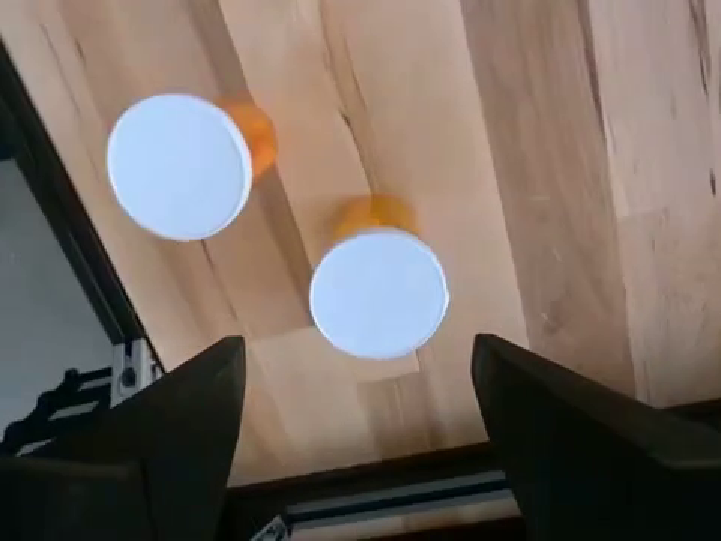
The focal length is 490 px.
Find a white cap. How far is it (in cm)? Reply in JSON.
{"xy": [177, 157], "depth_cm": 15.4}
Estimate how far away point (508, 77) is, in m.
0.19
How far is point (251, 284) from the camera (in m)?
0.24
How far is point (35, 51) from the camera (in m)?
0.21
